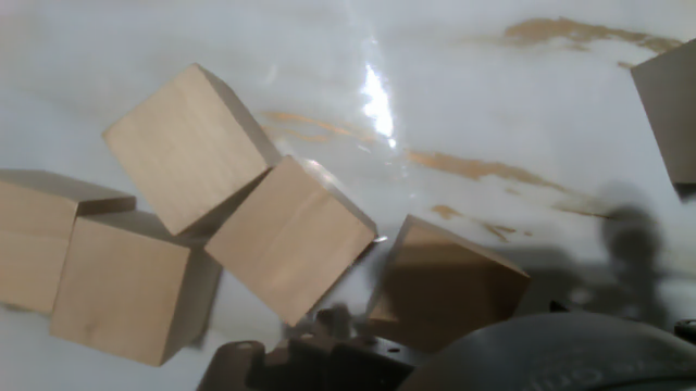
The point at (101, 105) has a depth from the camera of 244 mm.
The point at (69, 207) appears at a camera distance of 196 mm.
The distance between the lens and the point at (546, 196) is 236 mm.
